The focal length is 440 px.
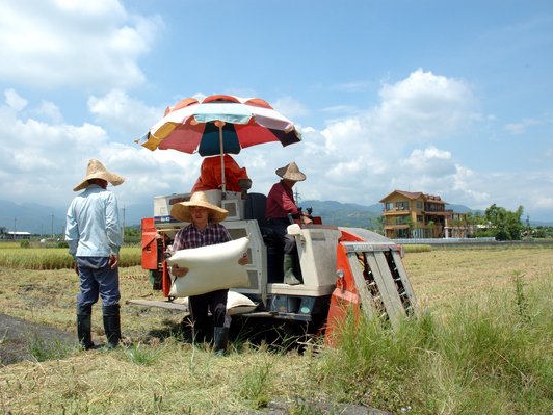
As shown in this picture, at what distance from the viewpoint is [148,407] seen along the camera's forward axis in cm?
269

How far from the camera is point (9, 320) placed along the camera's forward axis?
17.2ft

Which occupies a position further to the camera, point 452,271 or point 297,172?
point 452,271

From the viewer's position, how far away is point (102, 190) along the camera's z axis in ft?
15.4

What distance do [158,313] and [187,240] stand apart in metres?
3.65

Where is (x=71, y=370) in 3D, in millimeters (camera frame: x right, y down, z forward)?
(-1587, 1261, 3365)

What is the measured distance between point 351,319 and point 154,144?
153 inches

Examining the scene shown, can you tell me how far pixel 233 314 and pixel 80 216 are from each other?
195 centimetres

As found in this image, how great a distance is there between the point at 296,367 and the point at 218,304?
1156 mm

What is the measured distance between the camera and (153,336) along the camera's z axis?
5652mm

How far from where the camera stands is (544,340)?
445 centimetres

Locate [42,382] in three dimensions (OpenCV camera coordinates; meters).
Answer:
(-1.68, 1.25, 3.12)

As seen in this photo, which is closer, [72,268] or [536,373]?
[536,373]

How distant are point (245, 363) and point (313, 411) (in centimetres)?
110

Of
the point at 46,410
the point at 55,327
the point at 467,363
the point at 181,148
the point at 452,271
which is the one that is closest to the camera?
the point at 46,410

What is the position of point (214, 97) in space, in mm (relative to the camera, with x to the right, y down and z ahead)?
(-793, -1411, 5578)

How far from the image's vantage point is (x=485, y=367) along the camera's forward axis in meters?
3.70

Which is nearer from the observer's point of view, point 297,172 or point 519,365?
point 519,365

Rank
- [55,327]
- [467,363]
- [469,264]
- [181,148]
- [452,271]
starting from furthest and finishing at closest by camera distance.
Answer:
1. [469,264]
2. [452,271]
3. [181,148]
4. [55,327]
5. [467,363]

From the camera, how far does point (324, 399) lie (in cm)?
301

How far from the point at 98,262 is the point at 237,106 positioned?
246cm

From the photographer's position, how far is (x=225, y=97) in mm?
5609

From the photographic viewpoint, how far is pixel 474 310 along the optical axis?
160 inches
